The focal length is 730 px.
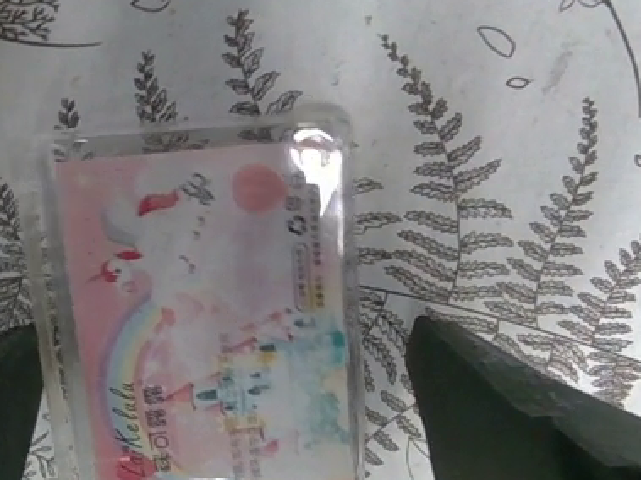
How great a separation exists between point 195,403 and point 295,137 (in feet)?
0.190

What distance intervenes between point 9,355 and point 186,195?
0.152 feet

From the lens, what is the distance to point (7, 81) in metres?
0.135

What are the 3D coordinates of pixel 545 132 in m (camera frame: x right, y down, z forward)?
(0.045, -0.022, 0.151)

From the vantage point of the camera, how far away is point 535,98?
0.490 feet

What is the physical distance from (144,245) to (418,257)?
0.056 metres

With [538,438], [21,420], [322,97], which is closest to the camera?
[538,438]

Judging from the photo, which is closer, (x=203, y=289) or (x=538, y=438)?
(x=538, y=438)

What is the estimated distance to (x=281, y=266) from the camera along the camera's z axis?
0.486ft

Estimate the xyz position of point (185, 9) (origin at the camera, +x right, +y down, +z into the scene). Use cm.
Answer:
(-2.6, -4.4, 13.6)

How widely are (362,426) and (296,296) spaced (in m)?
0.034

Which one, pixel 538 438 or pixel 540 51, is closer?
pixel 538 438

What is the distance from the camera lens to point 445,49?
0.475 feet

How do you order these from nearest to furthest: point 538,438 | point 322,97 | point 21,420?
point 538,438
point 21,420
point 322,97

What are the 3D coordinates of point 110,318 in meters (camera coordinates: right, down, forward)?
(-0.043, 0.016, 0.144)

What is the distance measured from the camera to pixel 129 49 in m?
0.137

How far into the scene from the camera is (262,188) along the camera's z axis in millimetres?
145

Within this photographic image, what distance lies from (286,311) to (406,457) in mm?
44

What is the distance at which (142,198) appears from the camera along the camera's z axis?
142 millimetres

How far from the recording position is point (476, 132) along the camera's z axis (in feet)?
0.489

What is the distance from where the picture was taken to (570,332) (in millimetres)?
161

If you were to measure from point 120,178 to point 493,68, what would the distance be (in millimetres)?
76
